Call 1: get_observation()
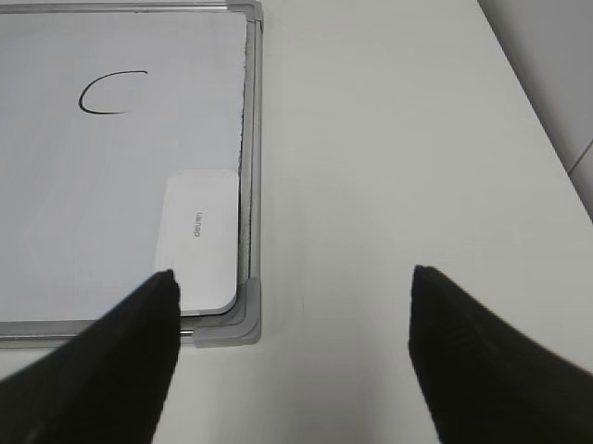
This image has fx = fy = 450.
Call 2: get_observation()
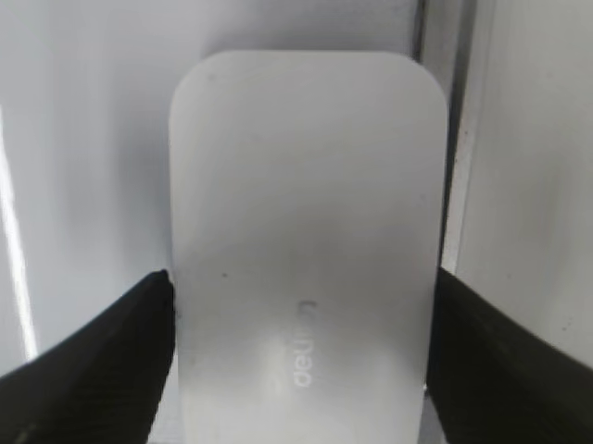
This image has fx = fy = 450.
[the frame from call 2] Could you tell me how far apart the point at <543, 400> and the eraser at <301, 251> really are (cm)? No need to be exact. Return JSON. {"result_cm": 5}
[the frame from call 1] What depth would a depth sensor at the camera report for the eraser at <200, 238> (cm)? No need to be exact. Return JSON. {"result_cm": 36}
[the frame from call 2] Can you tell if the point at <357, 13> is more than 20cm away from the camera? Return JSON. {"result": false}
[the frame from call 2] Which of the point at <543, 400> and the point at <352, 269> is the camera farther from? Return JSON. {"result": "point at <352, 269>"}
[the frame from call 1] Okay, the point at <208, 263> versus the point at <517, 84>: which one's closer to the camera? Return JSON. {"result": "point at <208, 263>"}
